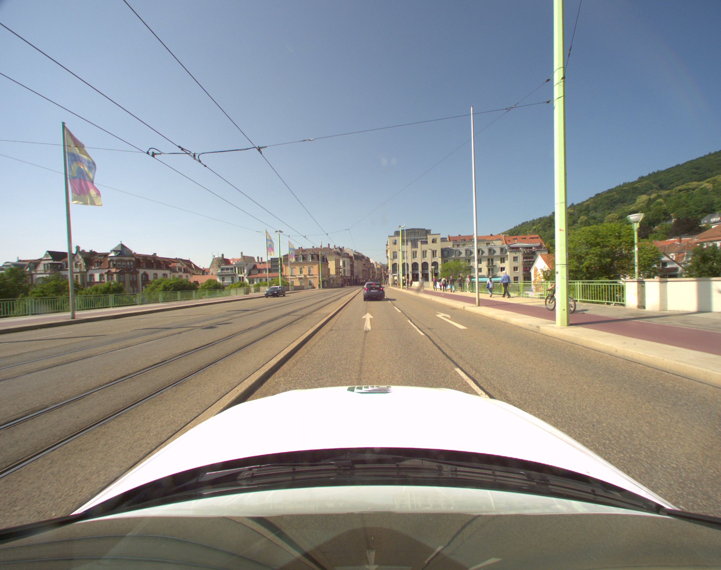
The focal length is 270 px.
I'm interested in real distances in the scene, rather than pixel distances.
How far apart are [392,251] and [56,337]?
239 feet

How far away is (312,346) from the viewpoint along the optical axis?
6399 millimetres

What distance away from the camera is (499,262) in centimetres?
7591

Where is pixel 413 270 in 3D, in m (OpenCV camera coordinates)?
(13.94, -3.77, 78.87)

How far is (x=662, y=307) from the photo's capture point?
30.1 ft

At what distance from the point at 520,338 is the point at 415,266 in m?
72.9

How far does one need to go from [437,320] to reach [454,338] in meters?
3.20

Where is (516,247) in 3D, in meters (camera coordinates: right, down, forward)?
(42.91, -10.14, 76.68)

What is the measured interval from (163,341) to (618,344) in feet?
34.4

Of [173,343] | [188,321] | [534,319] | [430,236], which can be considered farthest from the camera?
[430,236]

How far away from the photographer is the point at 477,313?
39.6 feet

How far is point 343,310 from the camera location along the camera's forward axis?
14.8m

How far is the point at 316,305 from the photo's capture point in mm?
17619

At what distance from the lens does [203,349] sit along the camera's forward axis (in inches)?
241

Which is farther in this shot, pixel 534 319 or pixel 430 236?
pixel 430 236

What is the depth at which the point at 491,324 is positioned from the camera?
9.26 m

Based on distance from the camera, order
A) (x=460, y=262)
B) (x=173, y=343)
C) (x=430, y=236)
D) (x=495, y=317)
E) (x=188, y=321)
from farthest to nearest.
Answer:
(x=430, y=236) > (x=460, y=262) > (x=188, y=321) > (x=495, y=317) > (x=173, y=343)

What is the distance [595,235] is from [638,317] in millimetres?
38775

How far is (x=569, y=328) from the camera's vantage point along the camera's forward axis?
23.0 ft

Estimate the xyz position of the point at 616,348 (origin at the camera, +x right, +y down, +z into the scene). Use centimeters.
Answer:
(490, 125, 528)

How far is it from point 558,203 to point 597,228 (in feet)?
137

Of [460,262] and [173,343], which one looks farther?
[460,262]

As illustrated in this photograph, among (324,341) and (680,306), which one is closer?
(324,341)
